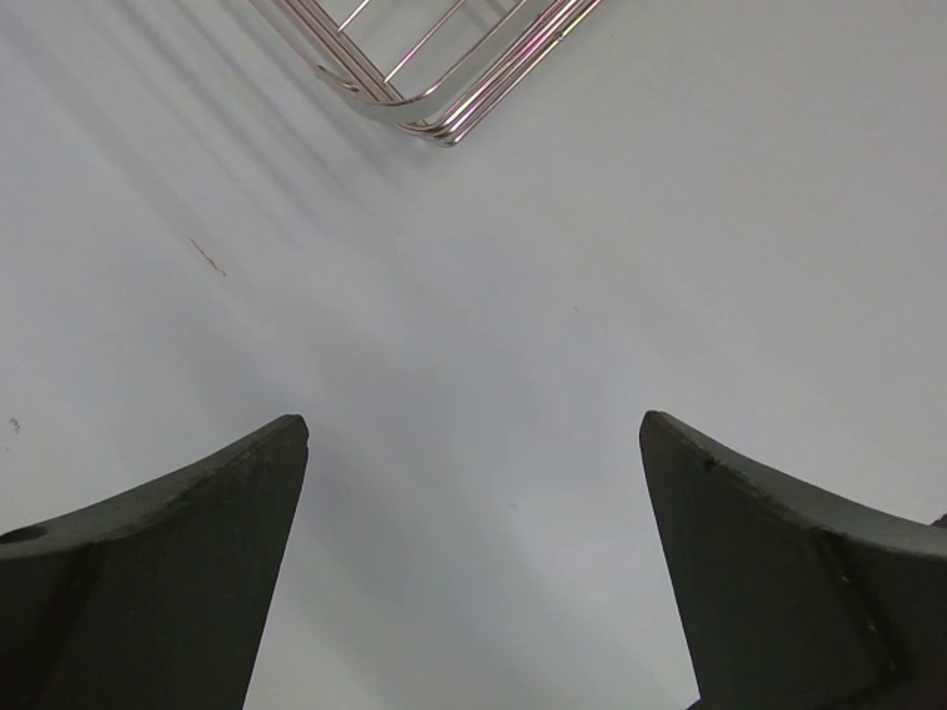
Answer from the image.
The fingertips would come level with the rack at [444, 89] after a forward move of 0.19 m.
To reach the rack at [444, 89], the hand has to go left.
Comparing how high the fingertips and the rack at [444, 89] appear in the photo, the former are lower.
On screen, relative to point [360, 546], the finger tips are higher.
